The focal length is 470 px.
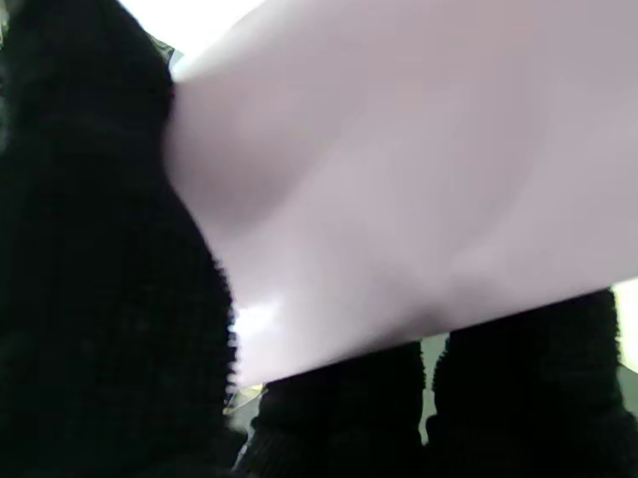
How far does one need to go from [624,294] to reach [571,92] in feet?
1.807

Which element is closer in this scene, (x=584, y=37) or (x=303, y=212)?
(x=584, y=37)

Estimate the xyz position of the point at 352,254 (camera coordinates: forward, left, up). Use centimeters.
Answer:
(8.1, -0.6, -0.3)

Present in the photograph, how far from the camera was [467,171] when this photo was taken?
0.228ft

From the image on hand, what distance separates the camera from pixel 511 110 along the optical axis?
0.213ft

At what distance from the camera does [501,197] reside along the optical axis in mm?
69

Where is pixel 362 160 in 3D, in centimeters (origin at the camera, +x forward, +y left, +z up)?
(7.5, -0.7, 1.2)

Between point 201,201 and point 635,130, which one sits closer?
point 635,130

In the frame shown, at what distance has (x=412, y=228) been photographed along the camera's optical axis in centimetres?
7.6

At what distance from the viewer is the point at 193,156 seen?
83mm

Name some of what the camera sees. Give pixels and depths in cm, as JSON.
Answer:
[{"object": "pink wall", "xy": [504, 160], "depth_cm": 6.7}]

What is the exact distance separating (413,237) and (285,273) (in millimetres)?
24

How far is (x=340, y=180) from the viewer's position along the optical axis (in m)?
0.077

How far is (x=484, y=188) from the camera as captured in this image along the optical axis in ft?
0.228

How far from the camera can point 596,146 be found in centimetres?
6.1

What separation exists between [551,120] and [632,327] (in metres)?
0.541

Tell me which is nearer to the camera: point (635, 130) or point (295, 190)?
point (635, 130)
